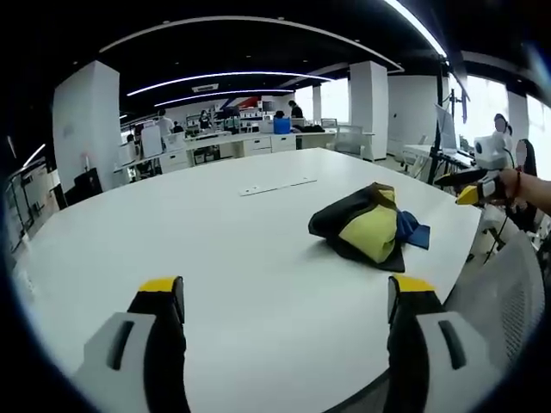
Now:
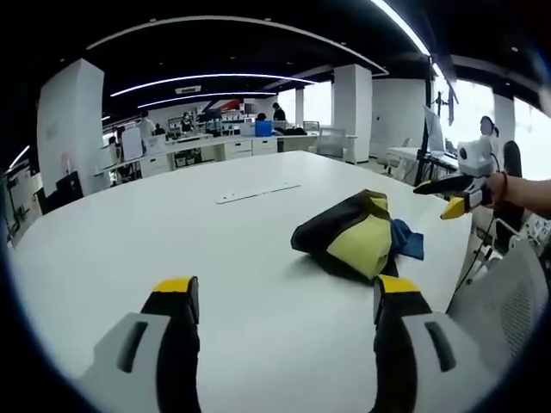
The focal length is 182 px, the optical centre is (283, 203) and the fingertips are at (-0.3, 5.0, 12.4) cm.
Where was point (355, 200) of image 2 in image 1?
[365, 192]
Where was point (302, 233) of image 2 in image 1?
[318, 219]
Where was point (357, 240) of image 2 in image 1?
[366, 227]
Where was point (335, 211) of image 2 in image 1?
[347, 201]
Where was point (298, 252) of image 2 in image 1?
[314, 237]
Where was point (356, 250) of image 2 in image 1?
[365, 236]
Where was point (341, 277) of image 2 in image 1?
[351, 260]
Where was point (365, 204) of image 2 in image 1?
[374, 195]
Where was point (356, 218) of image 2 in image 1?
[366, 208]
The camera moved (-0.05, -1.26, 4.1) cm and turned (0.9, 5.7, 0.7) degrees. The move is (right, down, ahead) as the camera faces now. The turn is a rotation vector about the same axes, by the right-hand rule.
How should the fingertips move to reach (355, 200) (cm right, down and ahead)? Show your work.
Match in image 1: (365, 192)
Lens distortion: too large to triangulate
Estimated depth ≈ 30.3 cm
Right of the camera ≈ 12.6 cm
Down from the camera ≈ -0.4 cm
Offset = (right, down, depth) − fingertips = (12.6, -0.4, 30.3) − (-0.3, 5.0, 12.4) = (12.9, -5.4, 17.9) cm
Would the fingertips close on that exact spot? no
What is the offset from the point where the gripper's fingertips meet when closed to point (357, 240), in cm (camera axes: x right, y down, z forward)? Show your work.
Match in image 1: (366, 227)
Lens distortion: too large to triangulate
Estimated depth ≈ 25.5 cm
Right of the camera ≈ 11.2 cm
Down from the camera ≈ 5.6 cm
Offset = (right, down, depth) − fingertips = (11.2, 5.6, 25.5) − (-0.3, 5.0, 12.4) = (11.5, 0.6, 13.1) cm
Would the fingertips close on that exact spot? no
